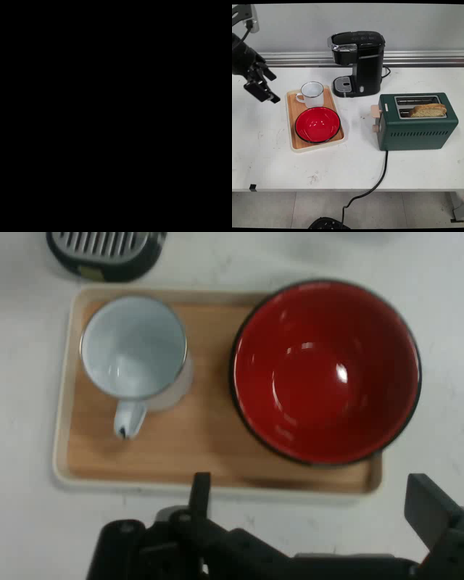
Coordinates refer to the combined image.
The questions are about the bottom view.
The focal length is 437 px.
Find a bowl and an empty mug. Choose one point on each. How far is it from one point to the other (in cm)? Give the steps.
Bowl: at (326, 369), depth ≈ 41.9 cm
Empty mug: at (134, 352), depth ≈ 38.3 cm
Gap in the image plane ≈ 17.6 cm
Depth gap = 41.9 − 38.3 = 3.6 cm
Total distance = √(gap in the image plane² + depth gap²) = √(17.6² + 3.6²) = 18.0 cm
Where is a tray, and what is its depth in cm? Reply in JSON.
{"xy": [204, 442], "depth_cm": 41.9}
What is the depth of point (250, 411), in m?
0.38
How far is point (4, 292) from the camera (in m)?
0.45
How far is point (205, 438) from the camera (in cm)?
42.0
